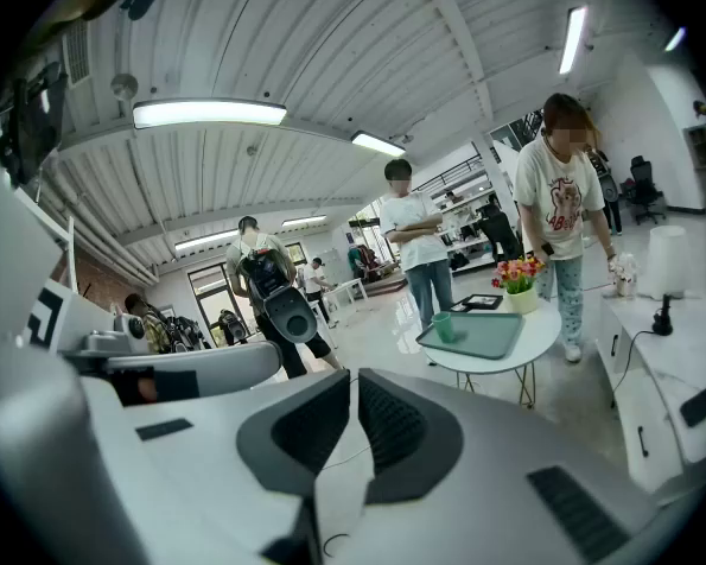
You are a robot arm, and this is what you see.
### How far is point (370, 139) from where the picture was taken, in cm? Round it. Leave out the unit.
200

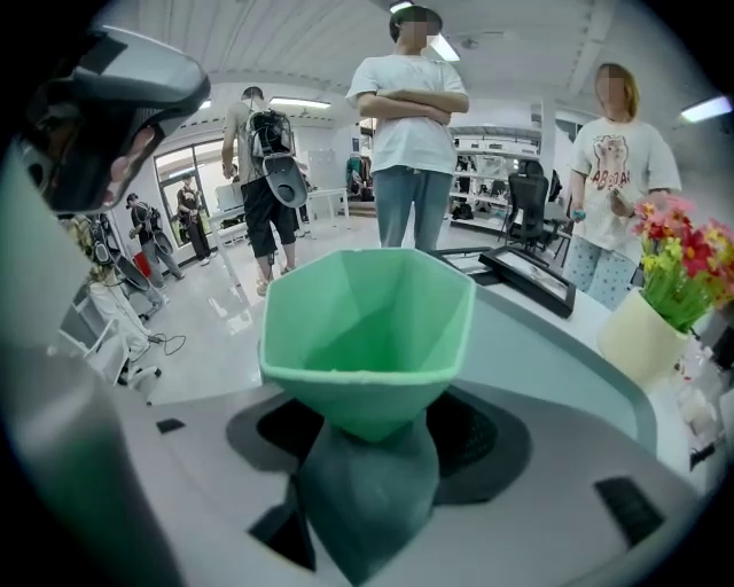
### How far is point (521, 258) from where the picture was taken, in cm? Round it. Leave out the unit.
25

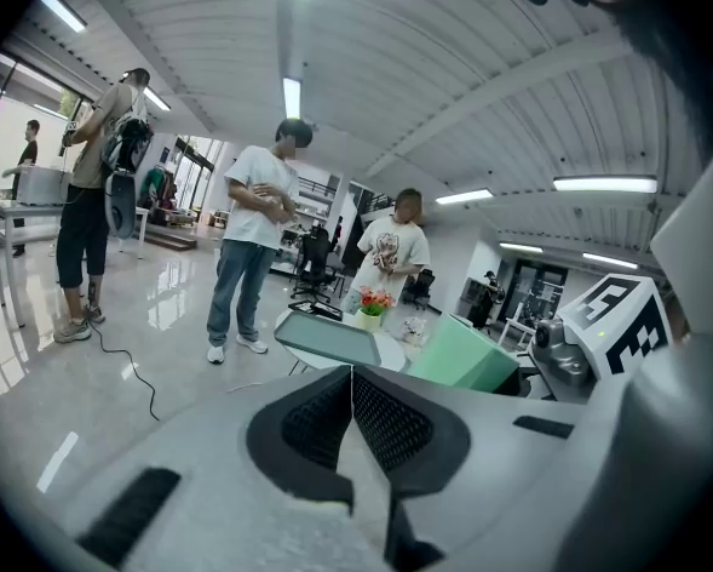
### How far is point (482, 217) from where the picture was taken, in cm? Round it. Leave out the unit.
396

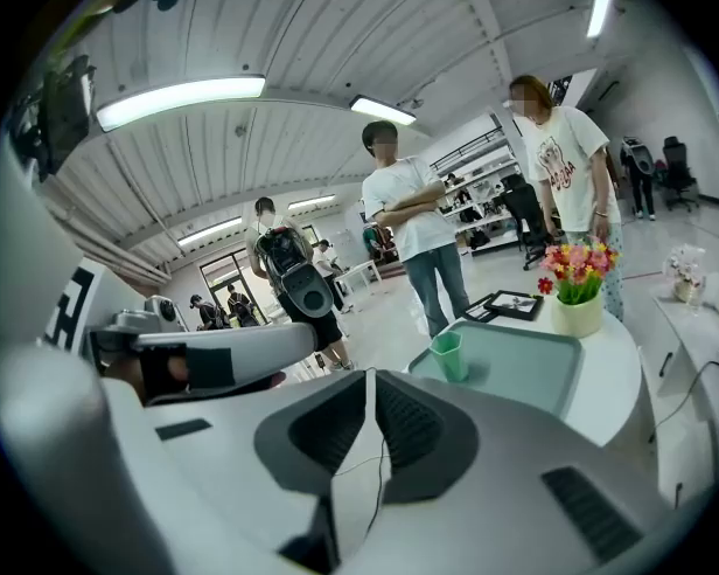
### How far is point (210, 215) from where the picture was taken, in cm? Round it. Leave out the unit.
261

